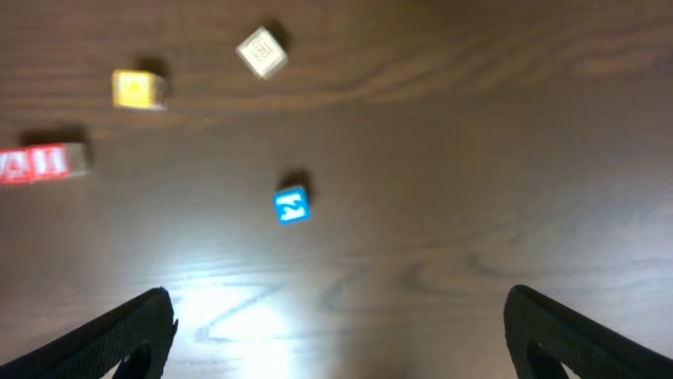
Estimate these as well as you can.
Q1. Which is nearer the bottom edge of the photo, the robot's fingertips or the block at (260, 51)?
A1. The robot's fingertips

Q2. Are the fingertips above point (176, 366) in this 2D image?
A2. Yes

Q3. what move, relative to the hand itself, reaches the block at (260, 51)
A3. Left: 68 mm, up: 56 mm and forward: 261 mm

